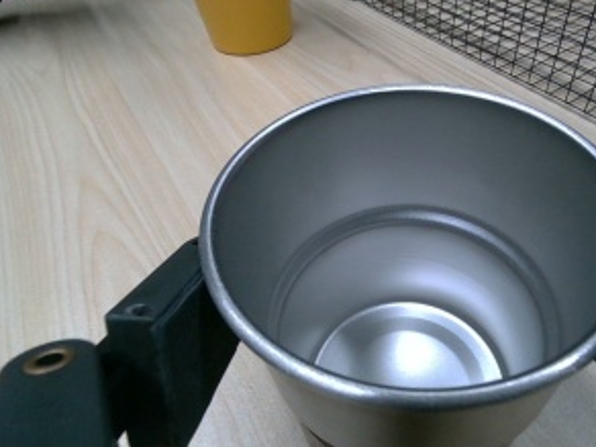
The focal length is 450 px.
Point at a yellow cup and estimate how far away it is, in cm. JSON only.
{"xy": [243, 1], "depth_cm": 27.9}
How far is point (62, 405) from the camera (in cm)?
5.0
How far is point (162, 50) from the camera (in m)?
0.323
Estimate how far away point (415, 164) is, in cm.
11.0
